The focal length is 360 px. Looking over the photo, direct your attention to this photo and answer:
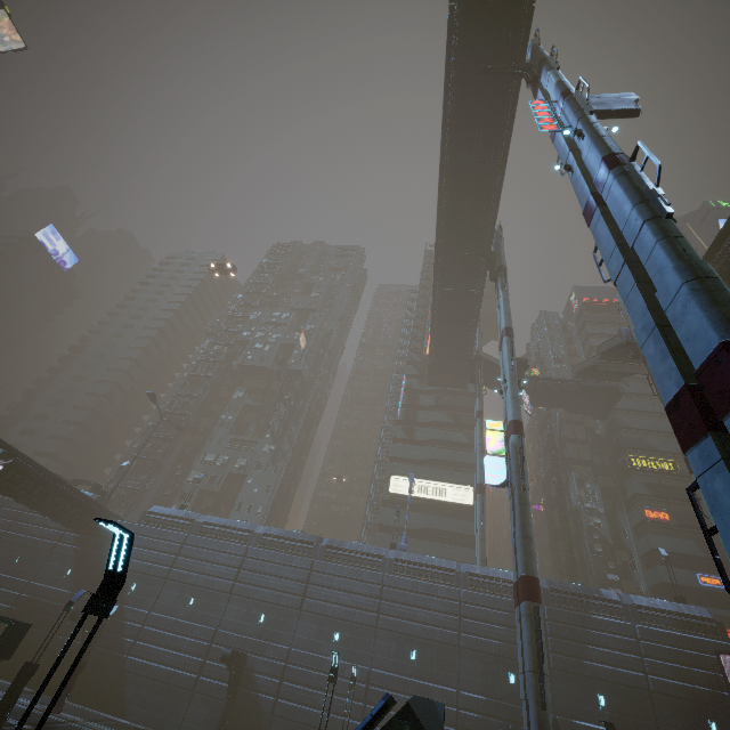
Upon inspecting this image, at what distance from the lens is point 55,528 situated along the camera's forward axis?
3456cm

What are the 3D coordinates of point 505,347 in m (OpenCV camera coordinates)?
(10.76, -1.35, 27.88)

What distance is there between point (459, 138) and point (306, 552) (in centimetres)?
3824

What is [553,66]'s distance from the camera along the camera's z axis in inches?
844

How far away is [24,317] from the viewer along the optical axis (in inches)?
3140

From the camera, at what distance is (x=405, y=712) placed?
22.8 ft

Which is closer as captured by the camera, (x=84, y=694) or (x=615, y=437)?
(x=84, y=694)

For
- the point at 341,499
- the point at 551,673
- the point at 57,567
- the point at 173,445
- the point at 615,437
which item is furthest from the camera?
the point at 341,499

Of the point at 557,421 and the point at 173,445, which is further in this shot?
the point at 173,445

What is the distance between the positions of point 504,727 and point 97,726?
79.7ft

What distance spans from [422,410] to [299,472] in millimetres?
23078

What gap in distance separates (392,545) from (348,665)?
31.9 ft

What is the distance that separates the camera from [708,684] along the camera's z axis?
2350 cm

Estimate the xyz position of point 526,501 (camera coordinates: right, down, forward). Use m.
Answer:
(8.79, 7.42, 19.88)

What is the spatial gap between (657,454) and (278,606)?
46029mm

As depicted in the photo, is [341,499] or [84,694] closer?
[84,694]

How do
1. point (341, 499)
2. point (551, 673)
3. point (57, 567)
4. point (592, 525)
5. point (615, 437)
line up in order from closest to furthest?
point (551, 673) → point (57, 567) → point (592, 525) → point (615, 437) → point (341, 499)

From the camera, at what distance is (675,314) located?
7672 mm

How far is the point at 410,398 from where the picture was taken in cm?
5569

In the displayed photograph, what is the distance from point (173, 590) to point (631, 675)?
34006 mm

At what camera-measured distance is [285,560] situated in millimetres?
30797

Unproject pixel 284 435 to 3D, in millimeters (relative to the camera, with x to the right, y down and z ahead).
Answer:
(-12413, 10829, 56344)

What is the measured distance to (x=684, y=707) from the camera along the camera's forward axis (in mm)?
23047
